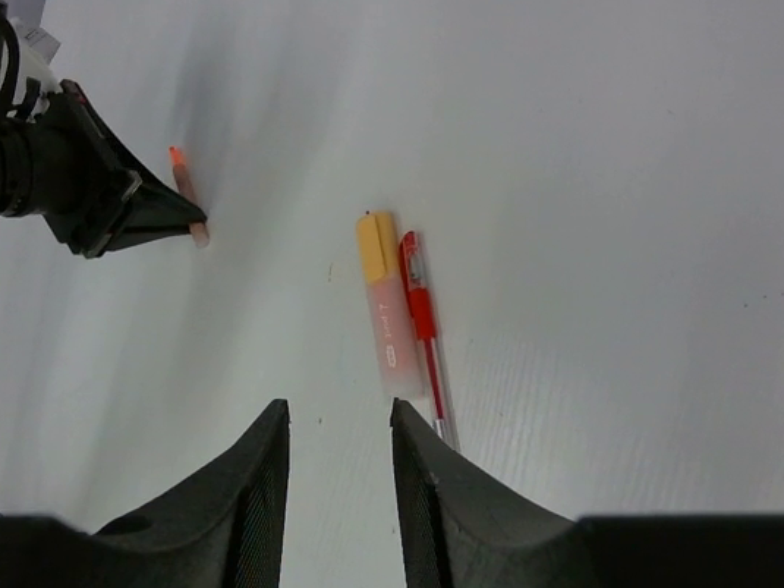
The red pen @ (411, 251) sits 21 centimetres from the gripper's fingertips.
Projected onto the approach axis, the distance from the fingertips to the peach-barrelled plastic pen @ (179, 163) comes to 34 centimetres.
In the photo, the peach-barrelled plastic pen @ (179, 163) is found to the left of the gripper.
